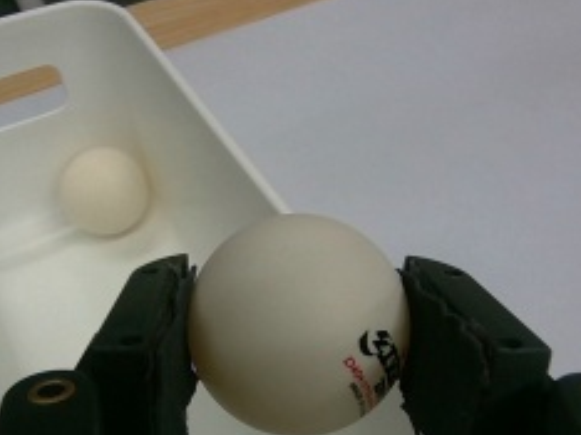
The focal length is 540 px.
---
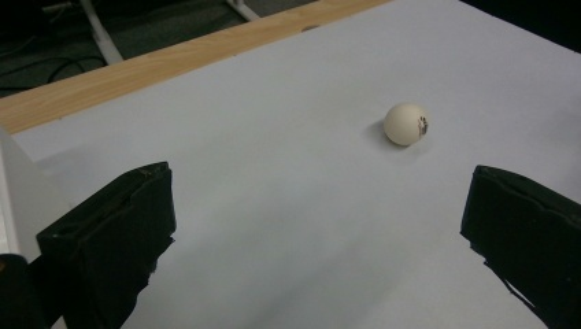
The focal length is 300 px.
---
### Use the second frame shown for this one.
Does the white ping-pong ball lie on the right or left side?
right

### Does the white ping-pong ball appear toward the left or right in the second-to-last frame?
left

